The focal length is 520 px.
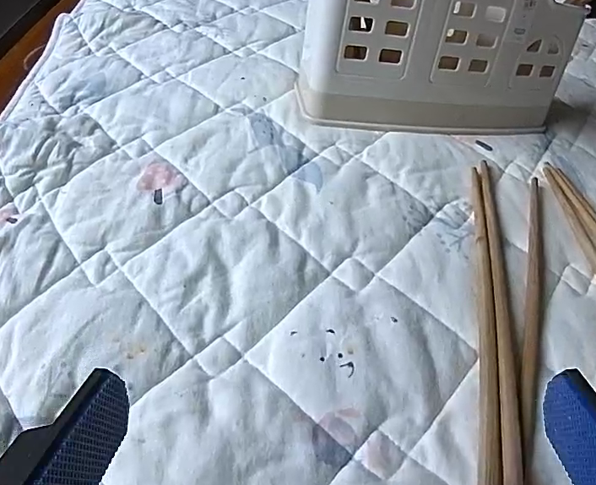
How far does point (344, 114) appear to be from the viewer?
0.33 m

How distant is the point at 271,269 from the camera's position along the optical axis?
0.24 m

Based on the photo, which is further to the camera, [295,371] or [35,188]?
[35,188]

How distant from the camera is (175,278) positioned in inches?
9.32

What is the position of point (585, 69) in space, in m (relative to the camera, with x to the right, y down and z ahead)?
(0.308, -0.186, 0.478)

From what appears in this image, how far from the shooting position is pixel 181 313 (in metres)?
0.22

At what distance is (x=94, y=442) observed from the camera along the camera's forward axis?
0.310ft

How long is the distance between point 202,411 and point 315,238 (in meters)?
0.11

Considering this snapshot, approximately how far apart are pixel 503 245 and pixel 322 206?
3.99 inches

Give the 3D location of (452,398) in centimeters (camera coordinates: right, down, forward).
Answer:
(6.3, 6.5, 20.2)

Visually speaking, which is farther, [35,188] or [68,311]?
[35,188]

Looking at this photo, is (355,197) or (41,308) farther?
(355,197)

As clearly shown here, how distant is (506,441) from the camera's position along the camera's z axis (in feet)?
0.59

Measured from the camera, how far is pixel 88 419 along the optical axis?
93 millimetres

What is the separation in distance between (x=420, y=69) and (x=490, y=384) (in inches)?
7.93

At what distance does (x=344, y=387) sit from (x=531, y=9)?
25.7 centimetres

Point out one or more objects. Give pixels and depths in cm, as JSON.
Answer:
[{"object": "white utensil holder", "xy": [437, 30], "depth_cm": 29.1}, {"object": "quilted cloth", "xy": [203, 274], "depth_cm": 23.9}]

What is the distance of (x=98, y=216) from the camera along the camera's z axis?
0.26 m
